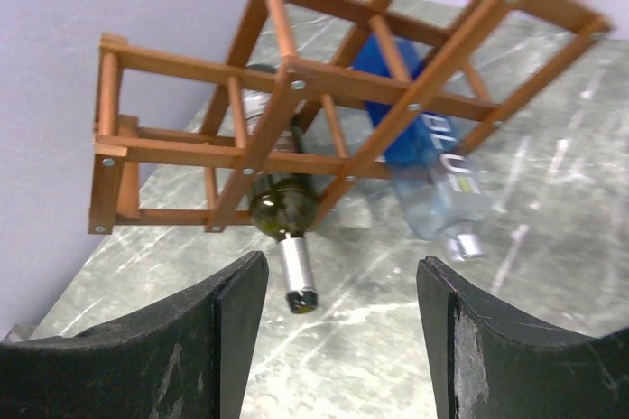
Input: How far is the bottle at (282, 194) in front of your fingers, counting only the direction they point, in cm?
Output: 18.5 centimeters
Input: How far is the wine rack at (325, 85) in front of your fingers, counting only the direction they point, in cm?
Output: 17.7 centimeters
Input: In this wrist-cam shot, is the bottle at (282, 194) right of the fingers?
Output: Nope
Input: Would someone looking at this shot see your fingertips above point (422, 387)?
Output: Yep
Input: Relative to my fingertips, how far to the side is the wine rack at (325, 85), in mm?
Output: 19 millimeters to the left
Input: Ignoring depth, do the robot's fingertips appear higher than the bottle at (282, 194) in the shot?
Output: Nope
